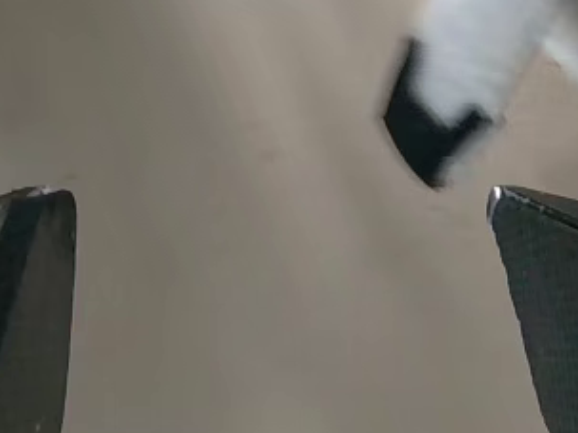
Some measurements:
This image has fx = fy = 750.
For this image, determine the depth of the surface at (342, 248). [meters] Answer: 0.175
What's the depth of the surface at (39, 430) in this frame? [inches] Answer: 3.0
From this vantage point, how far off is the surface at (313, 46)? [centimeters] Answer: 19.3
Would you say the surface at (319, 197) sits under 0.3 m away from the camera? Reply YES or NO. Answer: YES
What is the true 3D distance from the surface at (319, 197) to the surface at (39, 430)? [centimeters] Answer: 11.3
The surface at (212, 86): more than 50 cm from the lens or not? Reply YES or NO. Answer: NO
